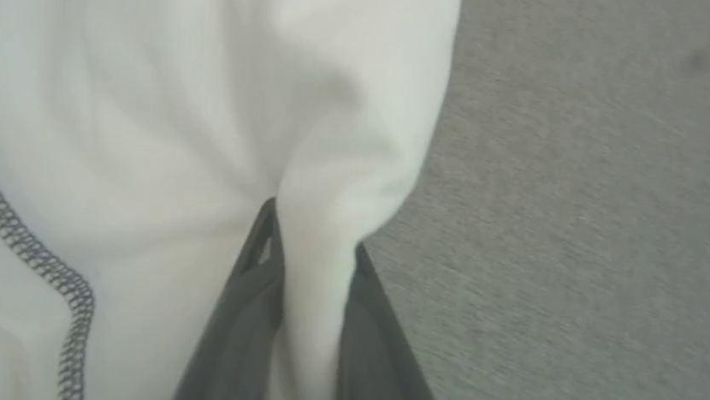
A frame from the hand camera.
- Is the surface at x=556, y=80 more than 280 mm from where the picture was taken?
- No
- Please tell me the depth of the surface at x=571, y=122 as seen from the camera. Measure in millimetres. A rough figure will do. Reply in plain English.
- The surface at x=571, y=122 sits about 173 mm away.
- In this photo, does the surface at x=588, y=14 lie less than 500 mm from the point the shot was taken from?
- Yes
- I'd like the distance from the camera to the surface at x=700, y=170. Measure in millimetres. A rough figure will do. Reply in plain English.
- About 184 mm.
